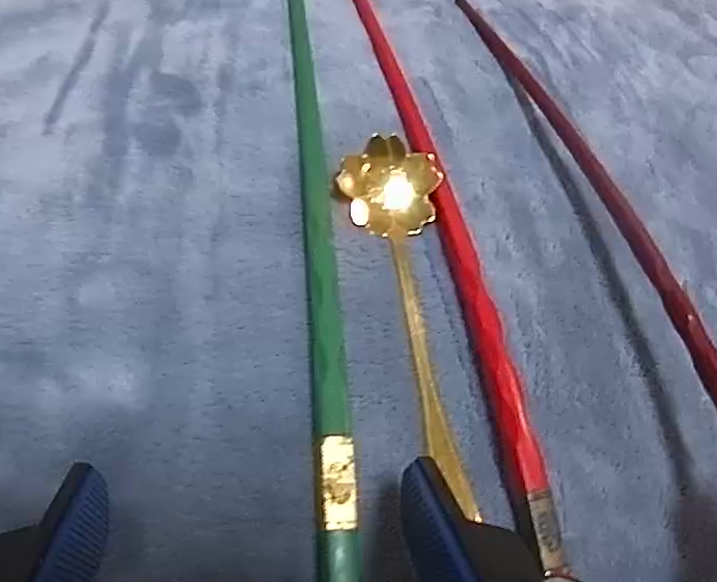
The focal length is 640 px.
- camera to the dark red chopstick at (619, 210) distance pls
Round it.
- 18 cm
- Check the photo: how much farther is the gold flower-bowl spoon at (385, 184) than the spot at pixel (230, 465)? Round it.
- 4 cm
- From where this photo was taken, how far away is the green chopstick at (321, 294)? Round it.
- 15 cm
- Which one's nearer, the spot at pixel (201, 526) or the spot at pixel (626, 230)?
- The spot at pixel (201, 526)
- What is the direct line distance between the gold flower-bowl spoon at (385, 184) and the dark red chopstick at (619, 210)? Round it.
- 8 cm
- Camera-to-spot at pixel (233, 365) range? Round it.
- 14 cm
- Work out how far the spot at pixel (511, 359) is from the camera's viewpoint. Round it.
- 15 cm
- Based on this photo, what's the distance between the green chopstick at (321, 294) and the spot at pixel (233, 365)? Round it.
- 3 cm
